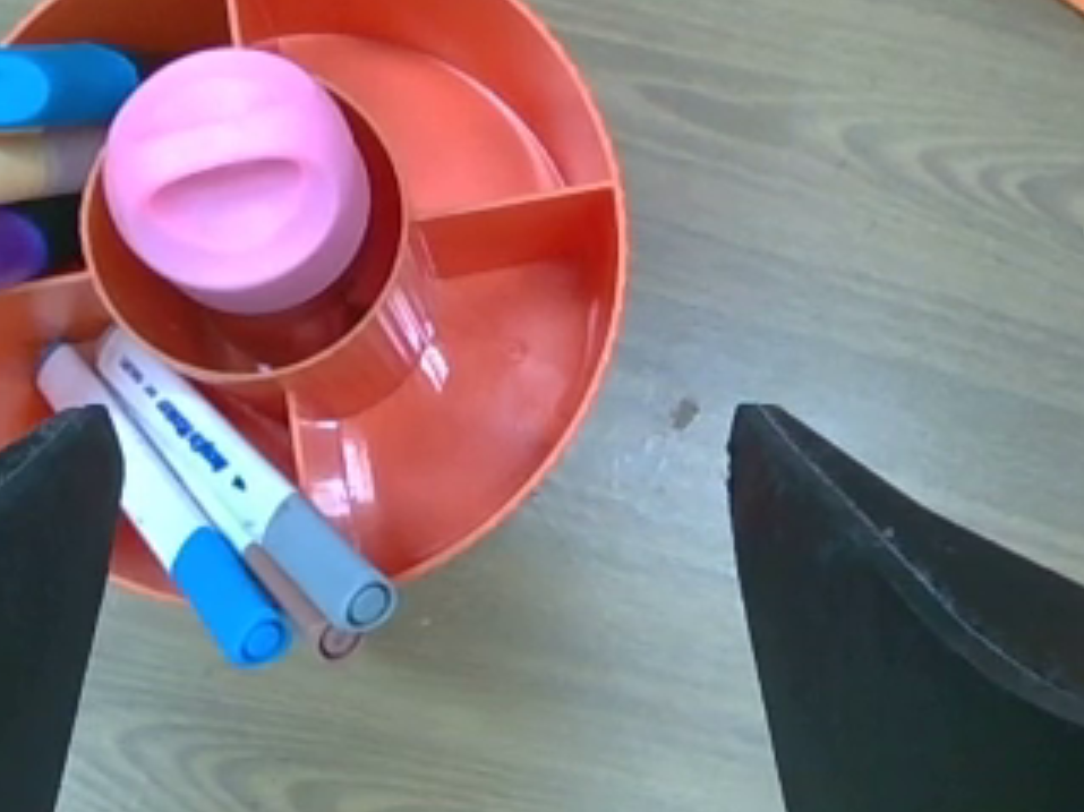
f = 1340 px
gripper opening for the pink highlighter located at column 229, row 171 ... 4.6 cm
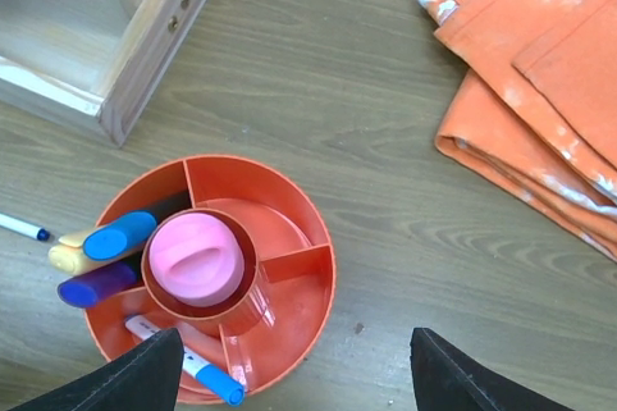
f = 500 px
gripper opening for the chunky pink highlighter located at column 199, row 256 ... 4.7 cm
